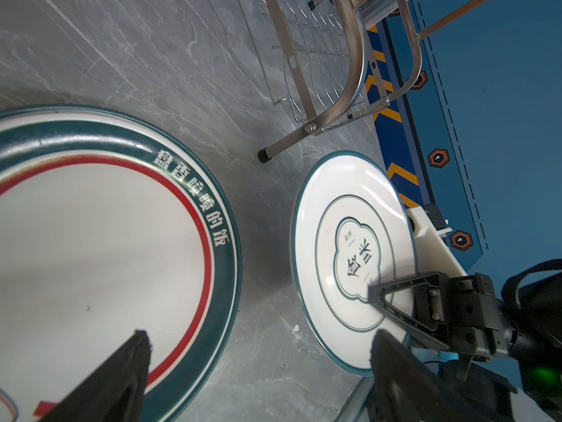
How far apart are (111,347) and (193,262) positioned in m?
0.069

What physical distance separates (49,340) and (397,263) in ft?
0.932

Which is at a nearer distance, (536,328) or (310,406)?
(536,328)

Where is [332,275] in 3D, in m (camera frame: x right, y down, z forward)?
(0.044, 0.053, 0.224)

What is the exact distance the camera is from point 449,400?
0.068m

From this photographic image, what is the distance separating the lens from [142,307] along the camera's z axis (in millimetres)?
157

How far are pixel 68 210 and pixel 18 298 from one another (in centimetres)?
4.8

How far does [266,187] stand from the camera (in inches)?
12.18

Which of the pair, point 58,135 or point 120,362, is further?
point 58,135

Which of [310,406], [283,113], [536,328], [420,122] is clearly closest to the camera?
[536,328]

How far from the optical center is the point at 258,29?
1.186 ft

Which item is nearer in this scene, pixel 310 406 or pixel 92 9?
pixel 92 9

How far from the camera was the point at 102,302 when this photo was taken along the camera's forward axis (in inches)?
5.55

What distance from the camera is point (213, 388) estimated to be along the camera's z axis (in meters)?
0.214

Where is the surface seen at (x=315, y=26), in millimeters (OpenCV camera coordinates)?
(70, -361, 514)

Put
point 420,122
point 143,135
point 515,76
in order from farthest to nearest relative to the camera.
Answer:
point 420,122 → point 515,76 → point 143,135

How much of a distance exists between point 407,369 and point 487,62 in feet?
2.446

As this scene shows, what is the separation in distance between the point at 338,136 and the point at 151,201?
400 mm

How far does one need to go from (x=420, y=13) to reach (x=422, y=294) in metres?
0.698

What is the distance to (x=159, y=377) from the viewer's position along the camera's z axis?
15.9cm

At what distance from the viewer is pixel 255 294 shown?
10.49 inches

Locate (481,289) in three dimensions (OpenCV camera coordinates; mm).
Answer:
(182, 67, 243)

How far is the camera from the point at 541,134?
1.792ft
